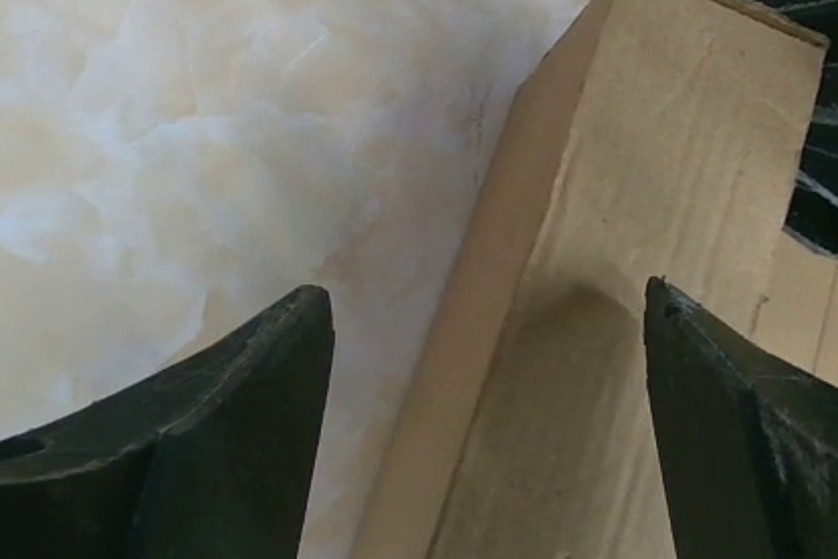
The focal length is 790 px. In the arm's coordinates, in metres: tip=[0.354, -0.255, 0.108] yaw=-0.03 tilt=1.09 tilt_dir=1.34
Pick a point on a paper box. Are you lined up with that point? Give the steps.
Paper box: pixel (610, 384)
Where the gripper would land if lowered straight down: (379, 320)
Offset right in the image ≈ 0.023 m
Offset up in the image ≈ -0.015 m
Image right, in the arm's axes = (cos(yaw), sin(yaw)) = (cos(-0.03), sin(-0.03)) = (1.000, -0.030)
Image up, in the arm's axes = (-sin(yaw), cos(yaw)) = (0.030, 1.000)
Move = offset right × image right + offset up × image up = 0.023 × (1.000, -0.030) + (-0.015) × (0.030, 1.000) = (0.023, -0.016) m
Goal = tip + move = (0.354, -0.255) + (0.023, -0.016) = (0.377, -0.271) m
Distance to move = √(0.023² + (-0.016)²) = 0.028 m
Lined up (within 0.02 m)? 0.028 ≥ 0.02, so no
